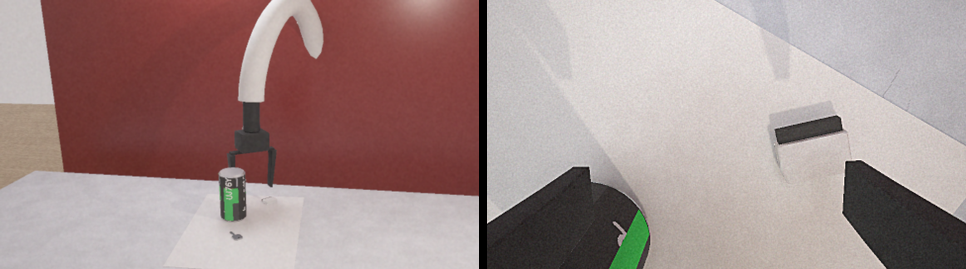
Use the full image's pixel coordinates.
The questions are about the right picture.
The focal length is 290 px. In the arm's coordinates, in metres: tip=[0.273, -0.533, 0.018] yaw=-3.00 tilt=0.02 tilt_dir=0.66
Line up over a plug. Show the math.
Plug: pixel (812, 150)
Going straight down, the gripper lands at: (719, 147)
Error right in the picture ≈ 0.047 m
Error up in the picture ≈ 0.001 m
Picture right, in the arm's axes = (cos(yaw), sin(yaw)) = (cos(-3.00), sin(-3.00)) = (-0.990, -0.141)
Picture up, in the arm's axes = (-sin(yaw), cos(yaw)) = (0.141, -0.990)
Move = error right × picture right + error up × picture up = 0.047 × (-0.990, -0.141) + 0.001 × (0.141, -0.990) = (-0.046, -0.008) m
Target = tip + move = (0.273, -0.533) + (-0.046, -0.008) = (0.227, -0.541) m
Distance to move = √((-0.046)² + (-0.008)²) = 0.047 m
Lined up before moving (within 0.02 m)? 0.047 ≥ 0.02, so no
